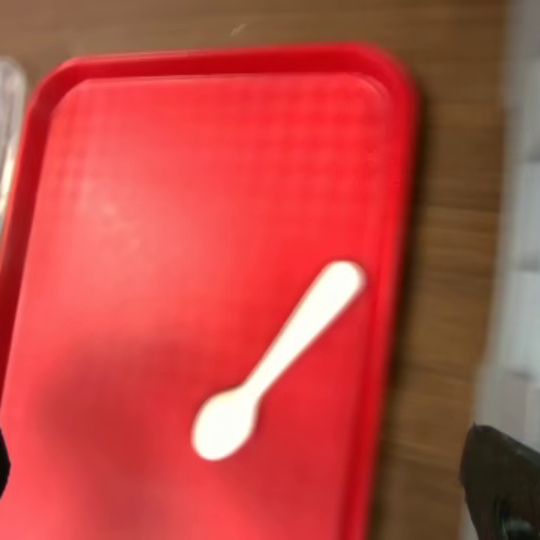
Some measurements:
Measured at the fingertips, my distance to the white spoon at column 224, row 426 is 0.233 m.
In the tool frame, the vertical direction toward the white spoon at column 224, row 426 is down.
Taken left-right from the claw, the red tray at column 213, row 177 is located 0.014 m to the left.
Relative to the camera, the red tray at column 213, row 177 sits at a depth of 0.348 m.
